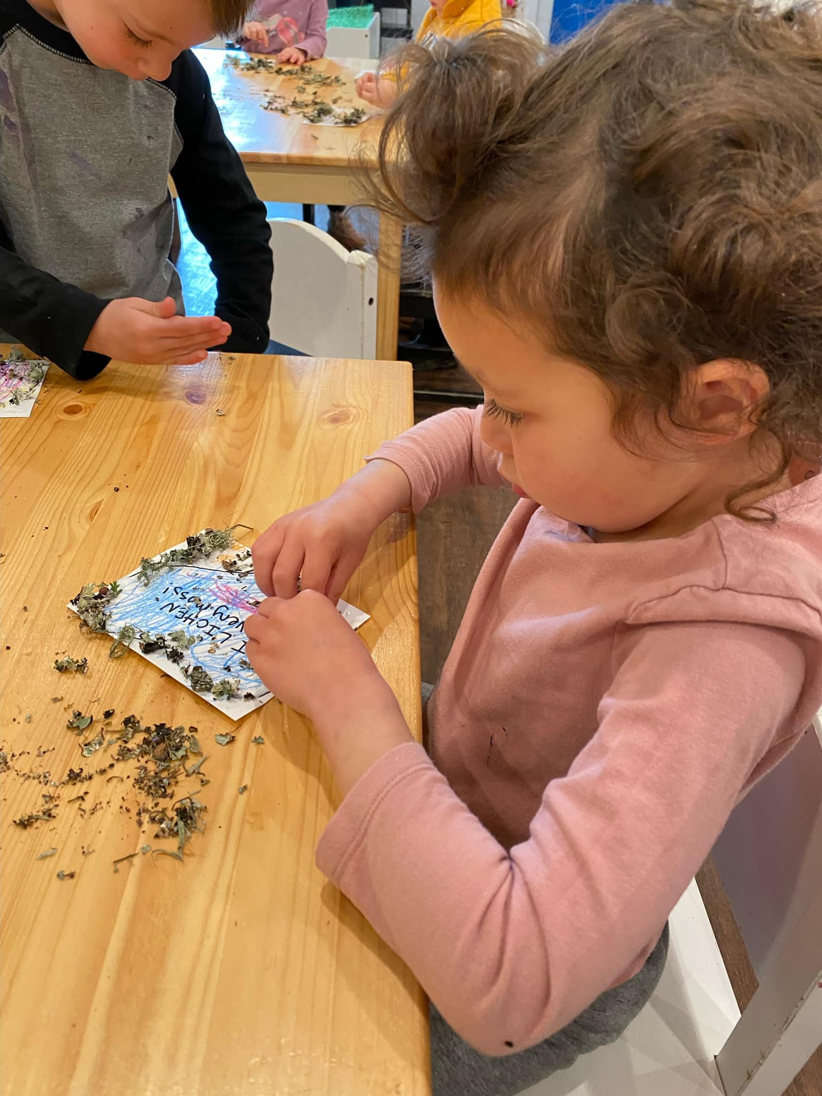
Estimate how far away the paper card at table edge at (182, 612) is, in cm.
56.0
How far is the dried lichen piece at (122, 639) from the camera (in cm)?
58.1
